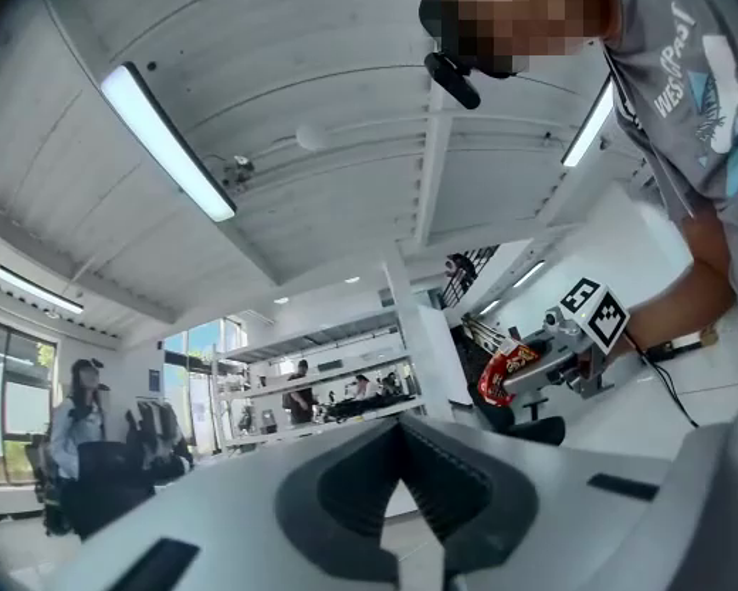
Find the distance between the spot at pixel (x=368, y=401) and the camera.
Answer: 6.2ft.
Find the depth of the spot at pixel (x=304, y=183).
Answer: 6.1ft.
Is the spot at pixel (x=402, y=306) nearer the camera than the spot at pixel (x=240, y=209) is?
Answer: No.
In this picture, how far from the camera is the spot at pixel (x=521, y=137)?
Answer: 5.2ft.
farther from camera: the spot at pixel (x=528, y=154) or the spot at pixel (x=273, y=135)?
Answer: The spot at pixel (x=528, y=154).
